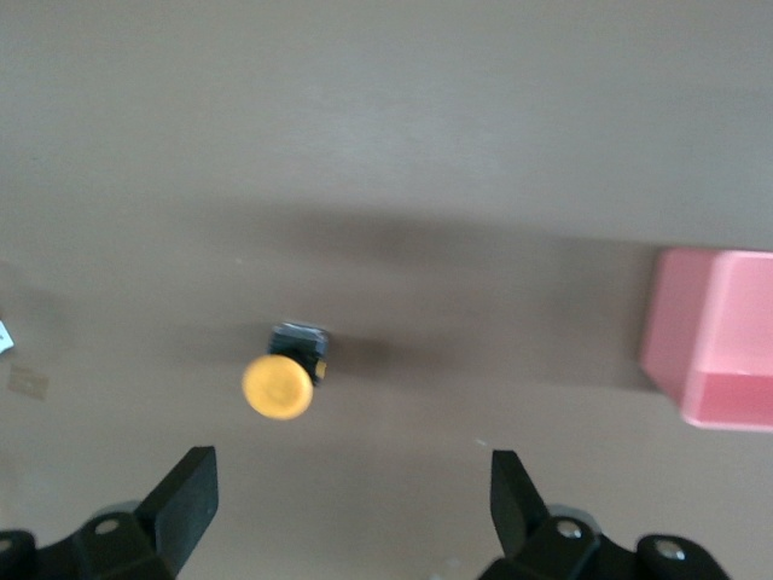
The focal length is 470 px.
> Compute the lateral displacement of the yellow button from the center of the fingertips. Give it in m. Digits only. Positive means right.
-0.053
> How far does the pink box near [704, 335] sit to either side of the jaws? Give it in m. Digits only. Count right as positive.
0.202
> What's the image-vertical offset of the pink box from the gripper's line in the wrist camera? Give it in m. Digits only. Use signs: + is down.
-0.020
> How far is the yellow button in front of your fingers, counting only the direction they point? Give it in m. Digits only.
0.109
